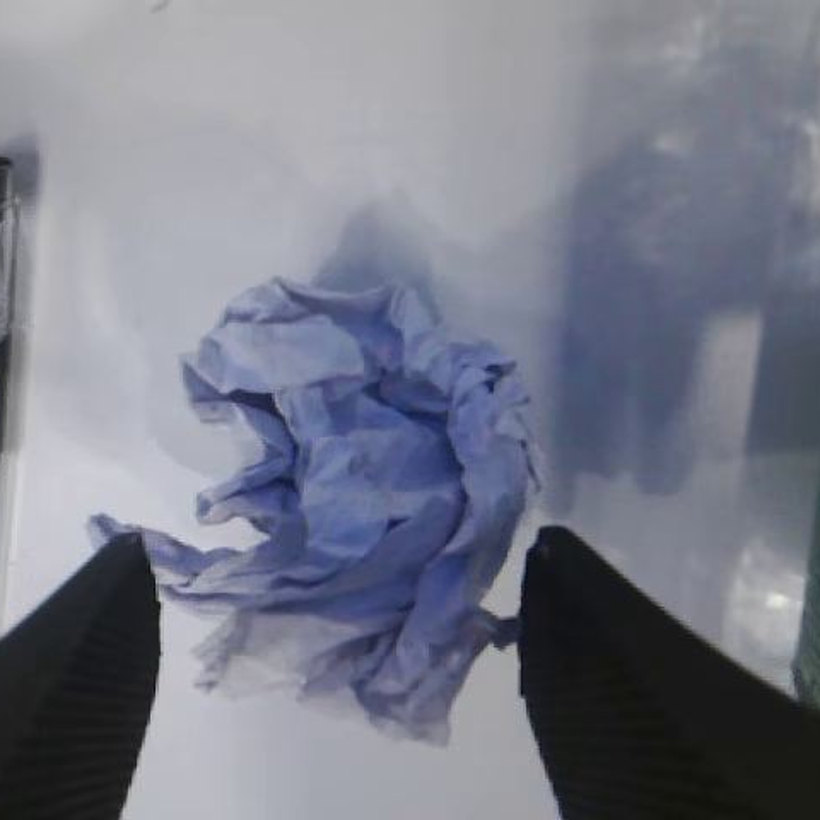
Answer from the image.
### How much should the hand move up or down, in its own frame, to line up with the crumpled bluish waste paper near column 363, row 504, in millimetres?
Up 10 mm

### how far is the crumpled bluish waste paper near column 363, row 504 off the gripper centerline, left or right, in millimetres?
Right 4 mm

